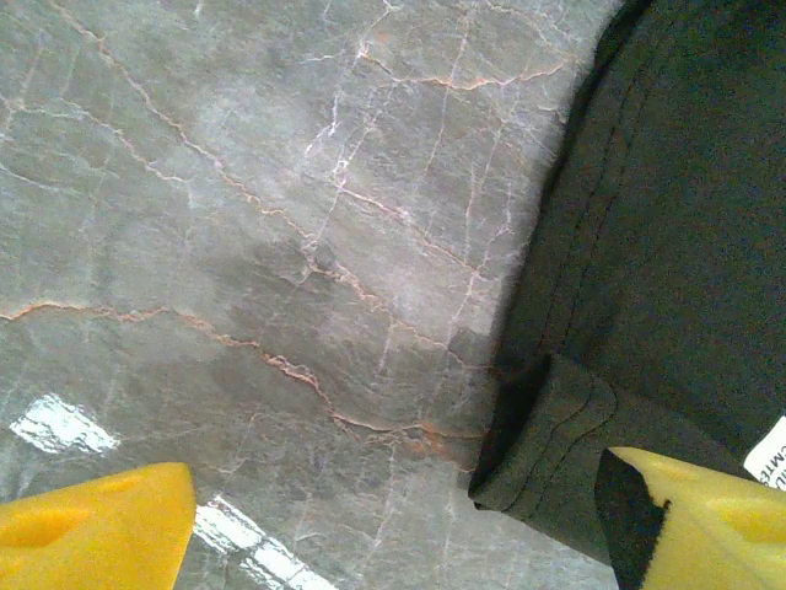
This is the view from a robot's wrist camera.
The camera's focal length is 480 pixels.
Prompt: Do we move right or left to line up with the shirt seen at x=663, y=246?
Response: My answer: right.

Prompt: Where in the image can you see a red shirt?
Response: This photo doesn't show any red shirt.

